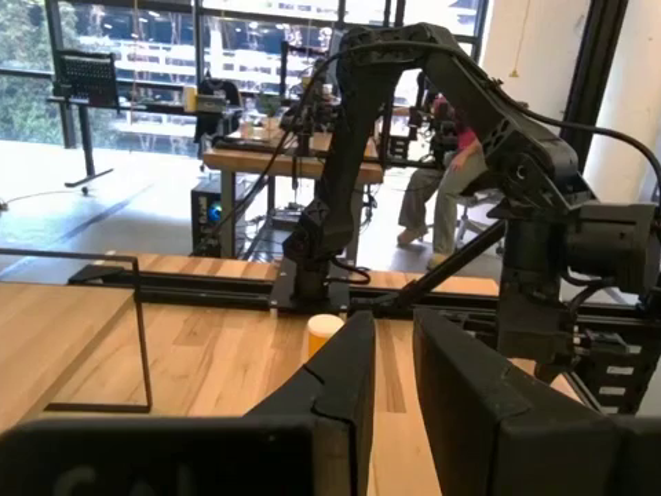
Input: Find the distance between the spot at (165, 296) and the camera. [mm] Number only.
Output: 713
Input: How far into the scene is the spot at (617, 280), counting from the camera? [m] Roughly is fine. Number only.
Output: 0.36
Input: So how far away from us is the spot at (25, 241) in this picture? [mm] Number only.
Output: 2703
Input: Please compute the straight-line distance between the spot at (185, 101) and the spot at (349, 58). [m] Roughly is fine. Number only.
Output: 3.53
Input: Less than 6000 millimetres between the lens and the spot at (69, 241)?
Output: yes
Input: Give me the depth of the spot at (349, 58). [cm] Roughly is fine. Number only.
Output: 53
